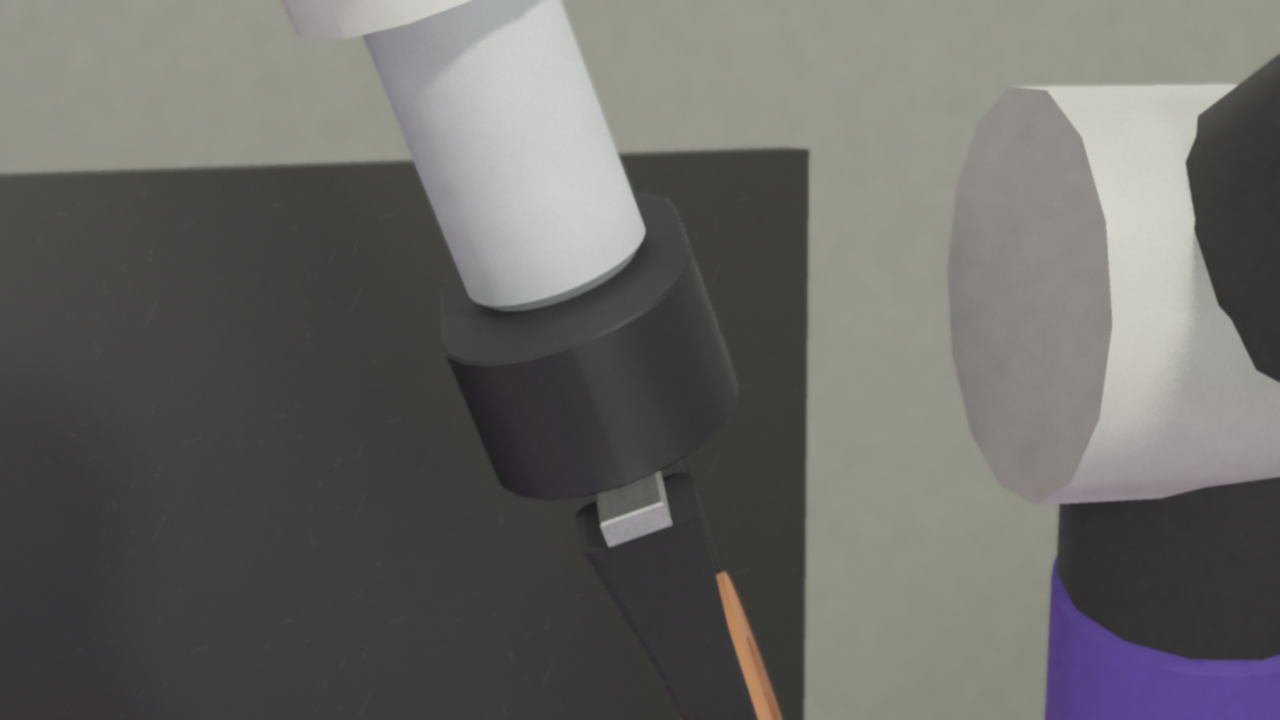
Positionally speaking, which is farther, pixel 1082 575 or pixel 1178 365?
pixel 1082 575

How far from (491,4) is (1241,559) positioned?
188 mm

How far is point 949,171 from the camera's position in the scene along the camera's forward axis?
3.441m

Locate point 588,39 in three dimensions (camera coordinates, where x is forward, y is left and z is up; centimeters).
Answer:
(320.0, 7.5, 46.8)

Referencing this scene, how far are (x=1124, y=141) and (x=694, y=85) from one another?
9.470 feet

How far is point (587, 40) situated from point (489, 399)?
278.2 centimetres

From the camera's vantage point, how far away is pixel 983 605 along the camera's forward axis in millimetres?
3573

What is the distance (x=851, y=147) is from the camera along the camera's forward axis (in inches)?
132.87

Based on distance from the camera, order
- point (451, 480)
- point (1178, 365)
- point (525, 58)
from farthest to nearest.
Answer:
point (451, 480), point (525, 58), point (1178, 365)

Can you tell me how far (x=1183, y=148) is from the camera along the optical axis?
0.408 meters

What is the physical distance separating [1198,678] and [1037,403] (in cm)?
7.2

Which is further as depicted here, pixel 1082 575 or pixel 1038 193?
pixel 1082 575

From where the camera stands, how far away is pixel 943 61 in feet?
11.188

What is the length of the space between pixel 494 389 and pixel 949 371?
121.24 inches

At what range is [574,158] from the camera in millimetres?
459

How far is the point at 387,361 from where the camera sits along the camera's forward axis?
2.960 ft

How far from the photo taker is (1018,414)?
1.441 feet

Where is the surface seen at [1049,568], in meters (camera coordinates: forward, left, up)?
(3.609, -0.674, -0.343)

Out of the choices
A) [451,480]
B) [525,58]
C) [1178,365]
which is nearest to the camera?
[1178,365]

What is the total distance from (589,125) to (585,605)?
525mm

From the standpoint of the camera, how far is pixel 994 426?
452mm

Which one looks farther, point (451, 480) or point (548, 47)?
point (451, 480)

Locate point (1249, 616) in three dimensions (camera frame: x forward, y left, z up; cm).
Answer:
(44.6, -12.4, -5.2)
